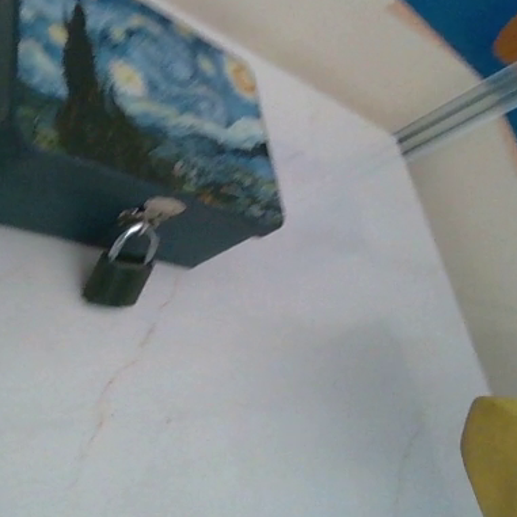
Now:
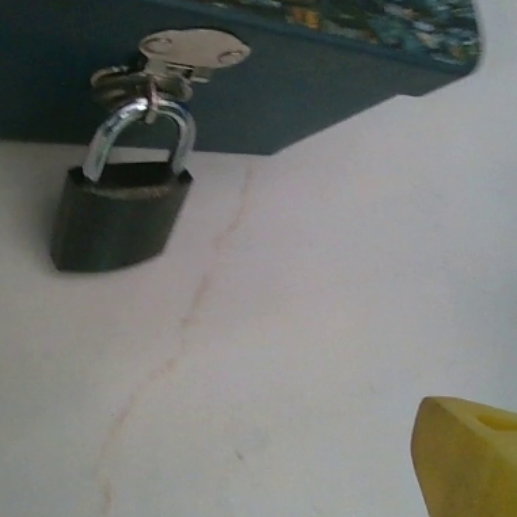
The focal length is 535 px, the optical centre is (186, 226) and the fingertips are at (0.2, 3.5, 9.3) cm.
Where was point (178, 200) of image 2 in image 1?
[146, 274]
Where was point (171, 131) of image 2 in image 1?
[147, 241]
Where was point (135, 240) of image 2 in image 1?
[123, 290]
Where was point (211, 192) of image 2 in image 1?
[158, 284]
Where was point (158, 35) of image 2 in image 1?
[152, 199]
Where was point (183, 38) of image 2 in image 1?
[161, 200]
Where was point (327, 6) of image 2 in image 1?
[214, 195]
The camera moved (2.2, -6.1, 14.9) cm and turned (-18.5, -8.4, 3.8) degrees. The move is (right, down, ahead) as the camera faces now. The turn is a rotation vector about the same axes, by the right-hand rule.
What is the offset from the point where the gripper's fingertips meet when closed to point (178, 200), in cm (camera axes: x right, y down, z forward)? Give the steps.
Same point in image 1: (146, 274)
Lens distortion: small
With the camera's turn undone = (146, 274) rotated by (18.5, 8.4, -3.8) degrees = (223, 99)
Parallax in y = 99 - 200 = -101 px
Pixels from centre = 99 - 226 = -127 px
Depth = (focal length · move down - pixels from centre · move ahead) / parallax = (535 · (-6.1) - (-127) · 14.9) / (-101) = (-3263.5 - (-1892.3)) / (-101) = -1371.2 / (-101) = 13.6 cm
Right of the camera = (x - centre x) · depth / focal length = (178 - 186) · 13.6 / 535 = -0.2 cm
Down from the camera = (y - centre y) · depth / focal length = (200 - 226) · 13.6 / 535 = -0.7 cm
Offset = (right, down, depth) - fingertips = (-0.2, -0.7, 13.6) - (0.2, 3.5, 9.3) = (-0.4, -4.2, 4.3) cm
Would the fingertips close on that exact spot? no
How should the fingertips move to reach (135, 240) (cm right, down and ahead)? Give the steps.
Same point in image 1: (123, 290)
Lens distortion: small
With the camera's turn undone = (123, 290) rotated by (18.5, 8.4, -3.8) degrees = (201, 117)
Parallax in y = 117 - 240 = -123 px
Pixels from centre = 117 - 226 = -109 px
Depth = (focal length · move down - pixels from centre · move ahead) / parallax = (535 · (-6.1) - (-109) · 14.9) / (-123) = (-3263.5 - (-1624.1)) / (-123) = -1639.4 / (-123) = 13.3 cm
Right of the camera = (x - centre x) · depth / focal length = (135 - 186) · 13.3 / 535 = -1.3 cm
Down from the camera = (y - centre y) · depth / focal length = (240 - 226) · 13.3 / 535 = 0.3 cm
Offset = (right, down, depth) - fingertips = (-1.3, 0.3, 13.3) - (0.2, 3.5, 9.3) = (-1.5, -3.2, 4.0) cm
Would the fingertips close on that exact spot? no
